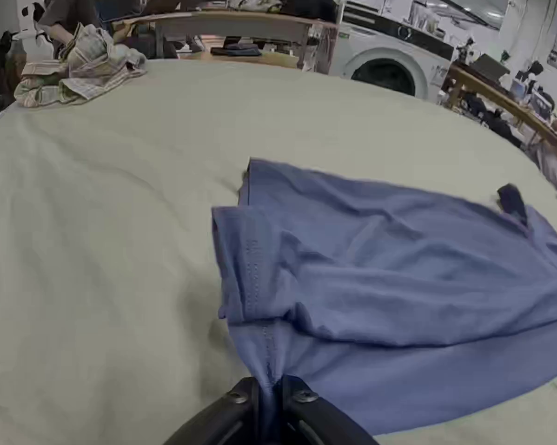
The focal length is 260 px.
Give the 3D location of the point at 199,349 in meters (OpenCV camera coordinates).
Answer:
(-0.055, 0.087, 0.163)

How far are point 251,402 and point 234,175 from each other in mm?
253

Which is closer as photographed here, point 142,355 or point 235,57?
point 142,355

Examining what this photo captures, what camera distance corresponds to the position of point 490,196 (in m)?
0.411

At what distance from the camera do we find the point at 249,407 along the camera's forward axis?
0.074 meters

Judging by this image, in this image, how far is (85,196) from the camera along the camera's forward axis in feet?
0.803

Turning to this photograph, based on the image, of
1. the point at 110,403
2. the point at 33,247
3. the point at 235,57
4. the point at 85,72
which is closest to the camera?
the point at 110,403

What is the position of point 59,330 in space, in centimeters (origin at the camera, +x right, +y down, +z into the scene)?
(-17.1, 7.7, 14.6)

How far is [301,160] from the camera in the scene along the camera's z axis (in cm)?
34.3

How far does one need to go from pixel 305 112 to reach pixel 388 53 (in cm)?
93.1

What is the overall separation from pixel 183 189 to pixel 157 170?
52mm

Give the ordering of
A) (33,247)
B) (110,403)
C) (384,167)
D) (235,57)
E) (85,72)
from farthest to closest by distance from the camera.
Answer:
(235,57) > (85,72) > (384,167) > (33,247) > (110,403)

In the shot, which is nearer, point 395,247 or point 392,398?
point 392,398

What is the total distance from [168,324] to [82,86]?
593 millimetres

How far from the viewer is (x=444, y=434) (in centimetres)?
12.5

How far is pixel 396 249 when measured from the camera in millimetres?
234

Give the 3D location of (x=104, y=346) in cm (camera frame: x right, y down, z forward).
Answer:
(-12.6, 8.6, 14.8)

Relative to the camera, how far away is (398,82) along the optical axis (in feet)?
3.794

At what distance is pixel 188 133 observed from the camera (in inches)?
14.08

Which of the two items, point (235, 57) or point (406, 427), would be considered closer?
point (406, 427)

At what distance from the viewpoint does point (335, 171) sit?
13.28 inches

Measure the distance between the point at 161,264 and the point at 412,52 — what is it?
4.506ft

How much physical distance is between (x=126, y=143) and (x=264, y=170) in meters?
0.206
